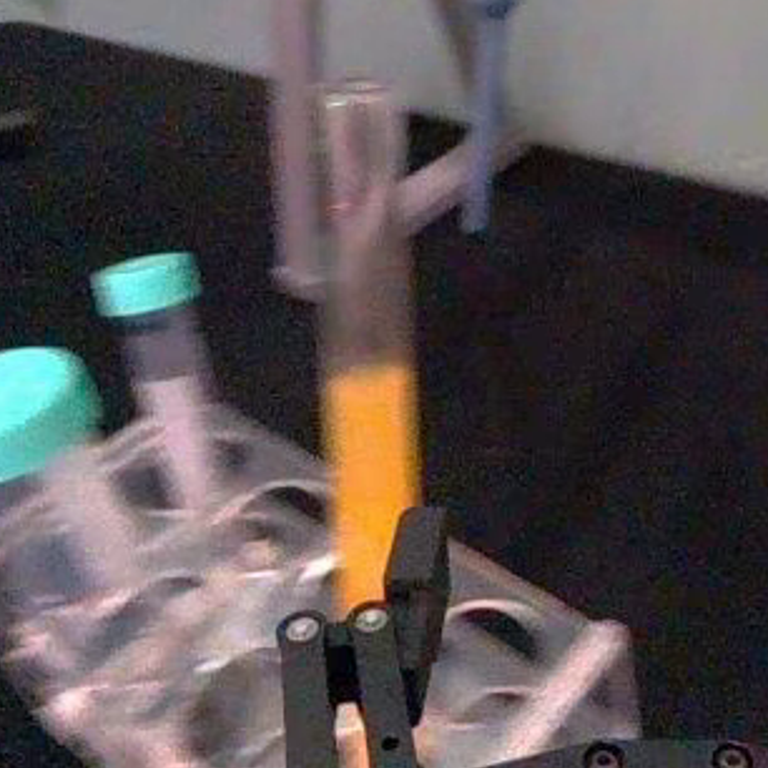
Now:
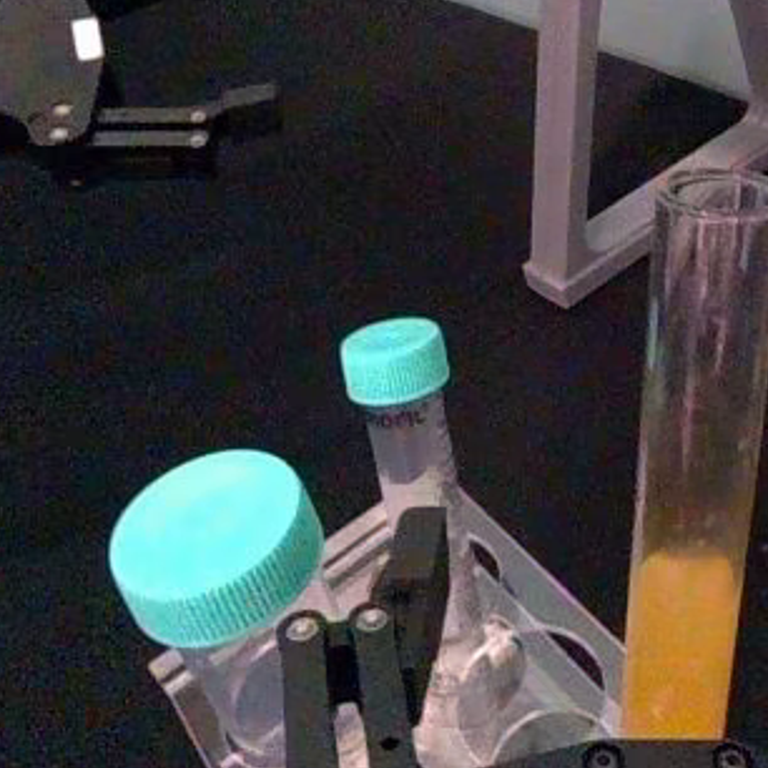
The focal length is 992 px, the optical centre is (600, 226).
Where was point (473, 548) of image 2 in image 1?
[225, 443]
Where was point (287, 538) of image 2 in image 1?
[63, 392]
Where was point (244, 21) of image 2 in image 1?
out of view
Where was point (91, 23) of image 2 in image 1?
out of view
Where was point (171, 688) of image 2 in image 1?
out of view
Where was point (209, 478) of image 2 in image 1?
out of view
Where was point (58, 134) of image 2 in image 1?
out of view
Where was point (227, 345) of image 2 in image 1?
out of view
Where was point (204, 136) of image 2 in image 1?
out of view
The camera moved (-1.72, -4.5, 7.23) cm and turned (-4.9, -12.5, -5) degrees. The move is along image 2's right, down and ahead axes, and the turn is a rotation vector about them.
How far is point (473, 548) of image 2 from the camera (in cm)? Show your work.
Same point in image 1: (225, 443)
Lens distortion: small
Without the rotation = (225, 443) rotated by (4.9, 12.5, 5) degrees = (448, 324)
Parallax in y = 324 - 548 = -224 px
Pixels from centre = 324 - 226 = 98 px
Depth = (focal length * move down - pixels from centre * move ahead) / parallax = (992 * (-4.5) - 98 * 7.23) / (-224) = (-4464 - 708.54) / (-224) = -5172.54 / (-224) = 23.1 cm
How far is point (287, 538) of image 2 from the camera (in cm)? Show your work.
Same point in image 1: (63, 392)
Lens distortion: small
Without the rotation = (63, 392) rotated by (4.9, 12.5, 5) degrees = (313, 261)
Parallax in y = 261 - 538 = -277 px
Pixels from centre = 261 - 226 = 35 px
Depth = (focal length * move down - pixels from centre * move ahead) / parallax = (992 * (-4.5) - 35 * 7.23) / (-277) = (-4464 - 253.05) / (-277) = -4717.05 / (-277) = 17.0 cm
